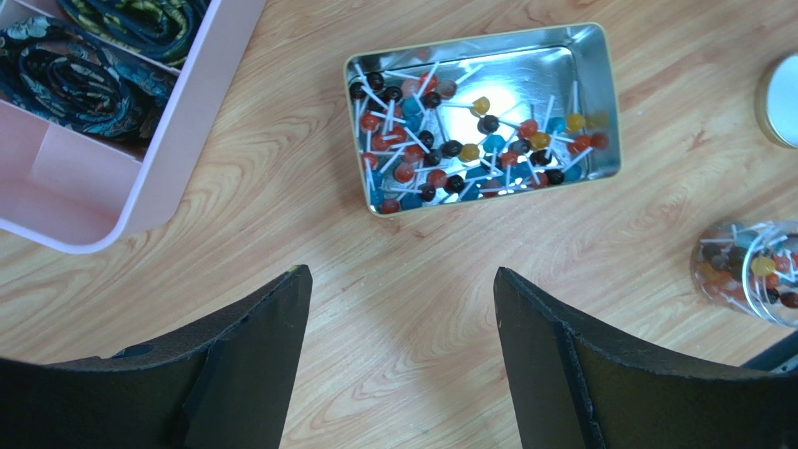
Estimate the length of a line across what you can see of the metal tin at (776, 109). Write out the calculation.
Real size ≈ 7.0 cm
Opposite edges: (776, 62), (776, 143)
Size in pixels = 143 - 62 = 81 px
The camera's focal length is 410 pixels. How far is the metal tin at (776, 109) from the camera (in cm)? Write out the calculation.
Depth = focal length · real size / size in pixels = 410 · 7.0 / 81 = 35.4 cm
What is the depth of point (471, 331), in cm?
34.5
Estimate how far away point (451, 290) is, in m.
0.342
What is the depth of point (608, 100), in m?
0.299
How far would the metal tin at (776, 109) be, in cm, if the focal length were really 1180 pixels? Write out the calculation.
Depth = focal length · real size / size in pixels = 1180 · 7.0 / 81 = 102.0 cm
